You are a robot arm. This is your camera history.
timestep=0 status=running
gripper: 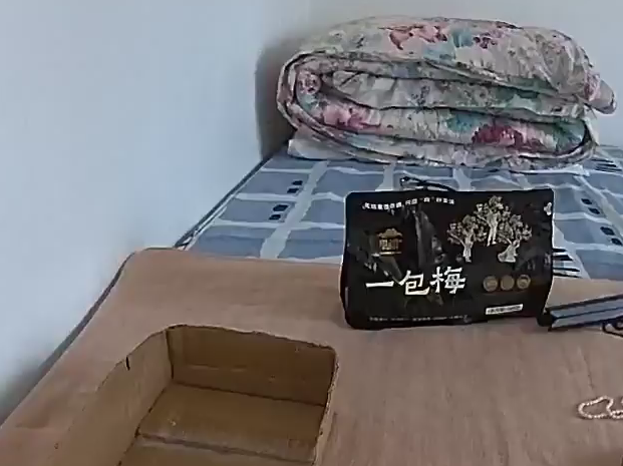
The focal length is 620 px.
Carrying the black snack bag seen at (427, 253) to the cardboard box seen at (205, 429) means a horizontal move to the left in the frame.
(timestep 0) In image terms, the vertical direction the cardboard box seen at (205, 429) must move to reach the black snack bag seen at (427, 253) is up.
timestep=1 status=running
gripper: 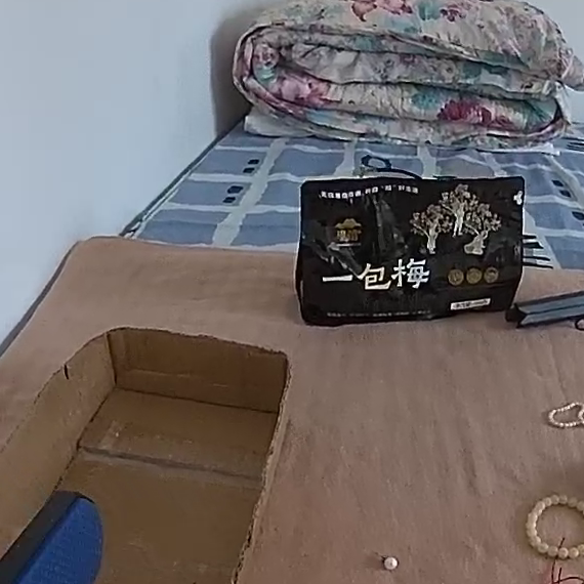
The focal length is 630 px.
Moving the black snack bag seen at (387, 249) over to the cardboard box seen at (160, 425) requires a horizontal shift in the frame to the left.
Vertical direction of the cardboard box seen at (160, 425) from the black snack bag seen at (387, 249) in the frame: down
